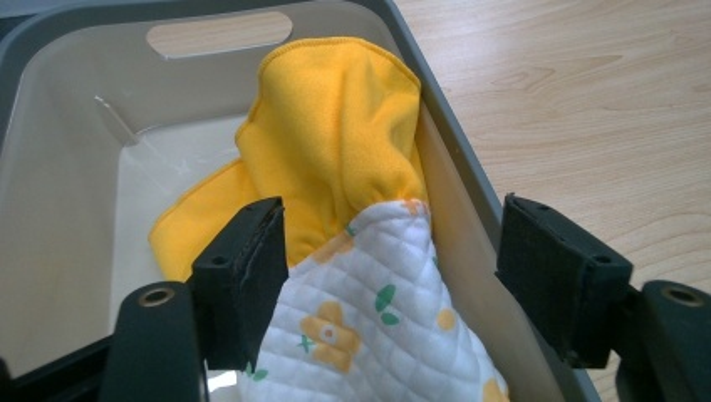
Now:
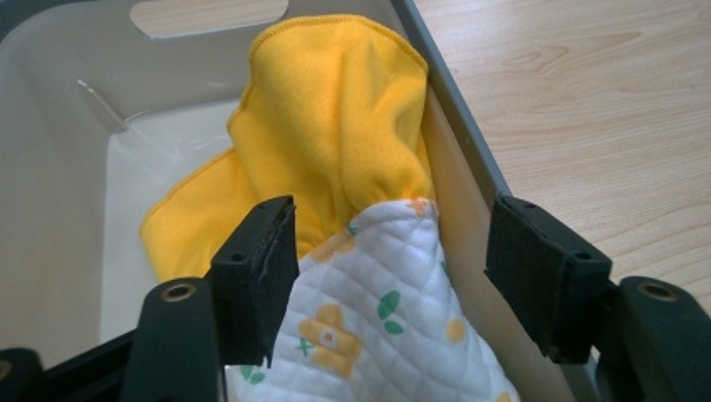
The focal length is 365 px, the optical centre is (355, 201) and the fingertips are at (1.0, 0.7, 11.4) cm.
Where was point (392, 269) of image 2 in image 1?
[388, 265]
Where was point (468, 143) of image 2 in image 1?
[458, 152]
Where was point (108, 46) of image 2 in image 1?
[124, 64]
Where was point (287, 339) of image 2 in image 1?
[289, 336]
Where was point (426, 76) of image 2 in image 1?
[419, 92]
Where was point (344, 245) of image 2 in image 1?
[344, 246]
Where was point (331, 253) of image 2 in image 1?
[331, 254]
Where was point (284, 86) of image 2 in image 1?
[289, 99]
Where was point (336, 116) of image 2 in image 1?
[337, 126]
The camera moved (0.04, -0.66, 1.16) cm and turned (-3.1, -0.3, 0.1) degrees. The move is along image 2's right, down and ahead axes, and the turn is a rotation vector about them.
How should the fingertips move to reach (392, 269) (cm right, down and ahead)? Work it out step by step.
Same point in image 1: (388, 265)
Lens distortion: small
Corrected for the turn = (388, 265) rotated by (3.1, 0.3, -0.1) degrees = (390, 245)
Shift in y = 245 - 269 = -24 px
Pixels from centre = 245 - 201 = 44 px
Depth = (focal length × move down - pixels from centre × move ahead) / shift = (365 × (-0.66) - 44 × 1.16) / (-24) = (-240.9 - 51.04) / (-24) = -291.94 / (-24) = 12.2 cm
Right of the camera = (x - centre x) × depth / focal length = (392 - 355) × 12.2 / 365 = 1.2 cm
Down from the camera = (y - centre y) × depth / focal length = (269 - 201) × 12.2 / 365 = 2.3 cm
Offset = (right, down, depth) - fingertips = (1.2, 2.3, 12.2) - (1.0, 0.7, 11.4) = (0.2, 1.6, 0.8) cm
Between the fingers? maybe
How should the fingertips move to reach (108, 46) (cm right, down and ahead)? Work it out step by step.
Same point in image 1: (124, 64)
Lens distortion: small, but the shift is too small to rely on once the turn is undone
Depth by eye ≈ 19.8 cm
Right of the camera ≈ -13.6 cm
Down from the camera ≈ -8.5 cm
Offset = (right, down, depth) - fingertips = (-13.6, -8.5, 19.8) - (1.0, 0.7, 11.4) = (-14.6, -9.2, 8.4) cm
Between the fingers? no
